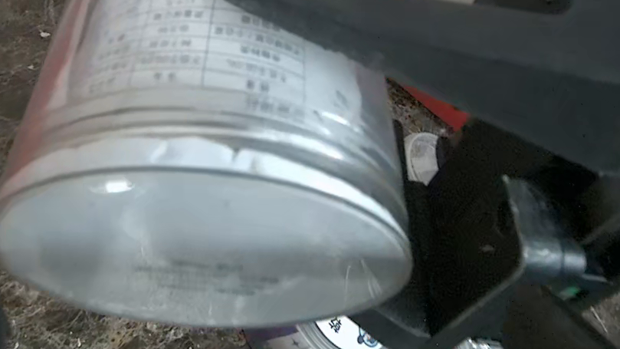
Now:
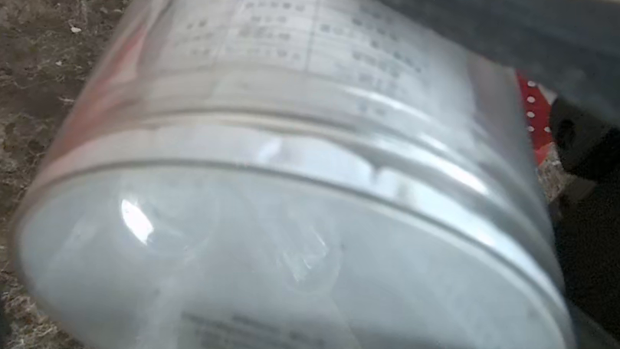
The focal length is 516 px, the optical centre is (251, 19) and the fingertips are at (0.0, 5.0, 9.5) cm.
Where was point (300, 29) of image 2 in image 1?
[198, 34]
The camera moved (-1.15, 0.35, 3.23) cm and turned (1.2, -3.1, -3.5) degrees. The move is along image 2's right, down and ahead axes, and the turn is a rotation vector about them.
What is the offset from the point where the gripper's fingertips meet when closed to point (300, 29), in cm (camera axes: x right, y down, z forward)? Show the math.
In image 1: (198, 34)
Lens distortion: small
Corrected for the turn = (198, 34) rotated by (-1.2, 3.1, 3.5) degrees = (225, 42)
Parallax in x = 225 − 300 = -75 px
Pixels from centre = 225 − 251 = -26 px
Depth = (focal length × move right − pixels from centre × move ahead) ÷ parallax = (516 × (-1.15) − (-26) × 3.23) ÷ (-75) = (-593.4 − (-83.98)) ÷ (-75) = -509.42 ÷ (-75) = 6.8 cm
Right of the camera = (x − centre x) × depth ÷ focal length = (300 − 251) × 6.8 ÷ 516 = 0.6 cm
Down from the camera = (y − centre y) × depth ÷ focal length = (29 − 19) × 6.8 ÷ 516 = 0.1 cm
Offset = (right, down, depth) − fingertips = (0.6, 0.1, 6.8) − (0.0, 5.0, 9.5) = (0.6, -4.9, -2.7) cm
Is that point where the fingertips would close? no
